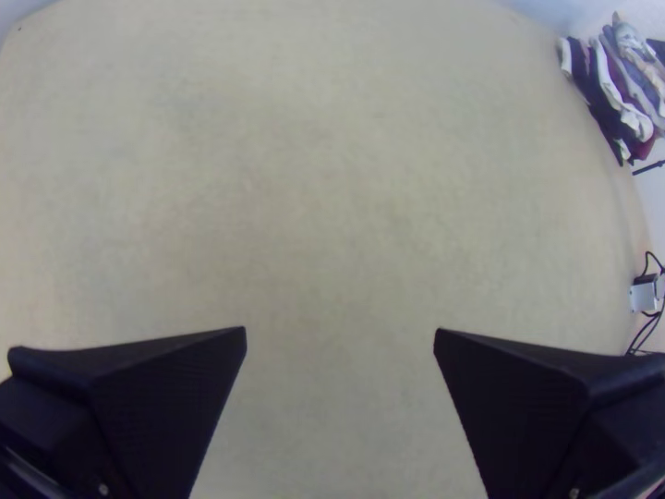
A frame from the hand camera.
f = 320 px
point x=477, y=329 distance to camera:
27 cm
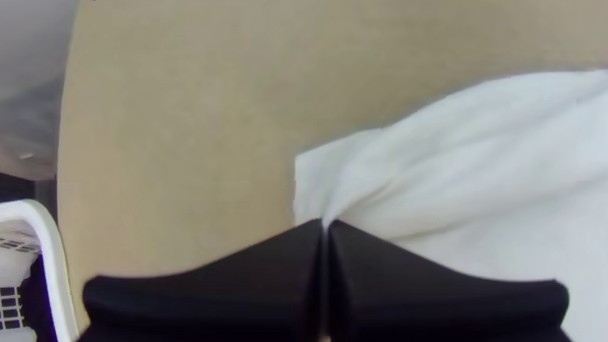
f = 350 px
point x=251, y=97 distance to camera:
24 cm
